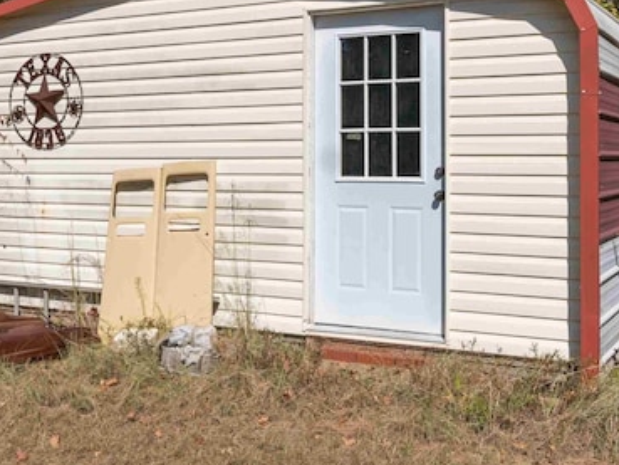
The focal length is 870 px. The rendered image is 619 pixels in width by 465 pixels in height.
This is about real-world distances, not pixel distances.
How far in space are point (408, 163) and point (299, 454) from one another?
2.11m

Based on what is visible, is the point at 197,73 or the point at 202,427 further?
the point at 197,73

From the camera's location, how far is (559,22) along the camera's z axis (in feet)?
16.6

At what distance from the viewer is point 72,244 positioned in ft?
22.5

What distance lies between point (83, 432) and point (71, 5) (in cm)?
364

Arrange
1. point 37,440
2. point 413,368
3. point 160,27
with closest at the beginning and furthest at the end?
point 37,440 < point 413,368 < point 160,27

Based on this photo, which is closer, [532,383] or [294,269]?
[532,383]

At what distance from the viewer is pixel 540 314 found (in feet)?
17.1

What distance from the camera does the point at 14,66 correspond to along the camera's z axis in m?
7.02

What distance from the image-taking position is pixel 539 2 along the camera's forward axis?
511cm

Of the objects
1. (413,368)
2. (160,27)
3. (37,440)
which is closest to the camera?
(37,440)

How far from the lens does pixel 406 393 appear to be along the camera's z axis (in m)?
5.12

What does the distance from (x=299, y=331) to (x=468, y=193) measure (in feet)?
4.81

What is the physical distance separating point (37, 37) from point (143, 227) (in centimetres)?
190

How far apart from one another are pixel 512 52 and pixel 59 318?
3981 mm

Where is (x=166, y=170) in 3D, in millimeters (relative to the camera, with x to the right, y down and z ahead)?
(-1057, -460, 6372)

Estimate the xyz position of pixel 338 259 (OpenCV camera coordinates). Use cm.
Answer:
(19, 18, 587)

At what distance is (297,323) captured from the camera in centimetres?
592

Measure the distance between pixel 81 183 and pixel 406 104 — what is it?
2.76 m

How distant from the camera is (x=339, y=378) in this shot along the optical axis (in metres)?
5.36

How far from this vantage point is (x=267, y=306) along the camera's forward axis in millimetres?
6046

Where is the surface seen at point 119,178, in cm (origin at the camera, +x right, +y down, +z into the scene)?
(-145, -41, 653)

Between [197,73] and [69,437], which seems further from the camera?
[197,73]
